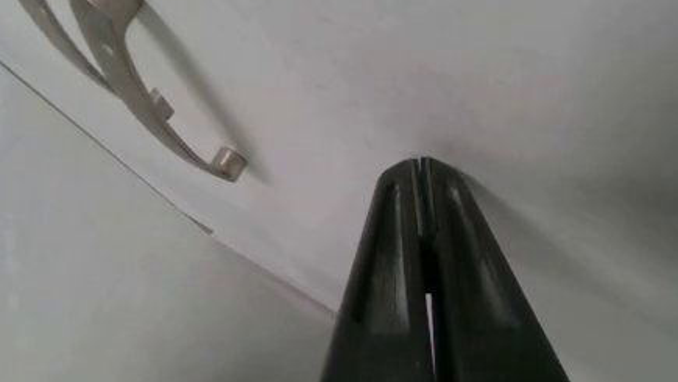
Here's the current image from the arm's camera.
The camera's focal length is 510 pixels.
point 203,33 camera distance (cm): 21.3
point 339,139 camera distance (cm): 22.9
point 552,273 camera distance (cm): 21.4
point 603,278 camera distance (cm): 19.4
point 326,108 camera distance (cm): 21.1
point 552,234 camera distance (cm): 18.6
